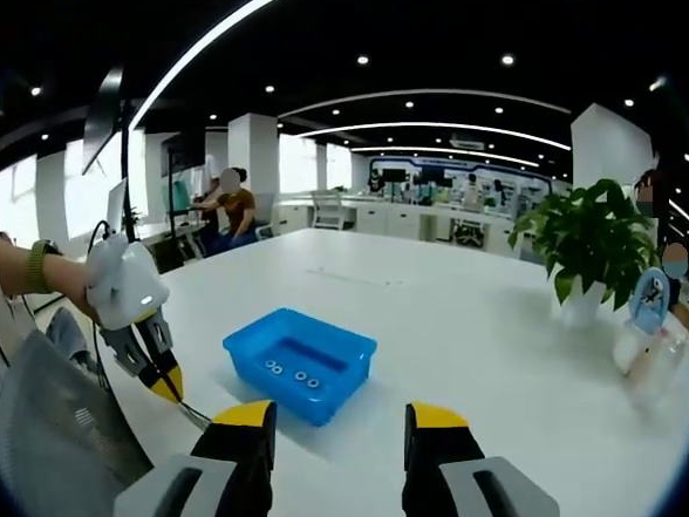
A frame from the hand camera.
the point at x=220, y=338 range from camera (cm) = 36.5
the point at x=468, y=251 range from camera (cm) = 96.1
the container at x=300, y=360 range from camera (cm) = 32.4
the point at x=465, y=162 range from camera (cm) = 507.4
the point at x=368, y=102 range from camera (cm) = 372.0
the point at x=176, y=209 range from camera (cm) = 160.0
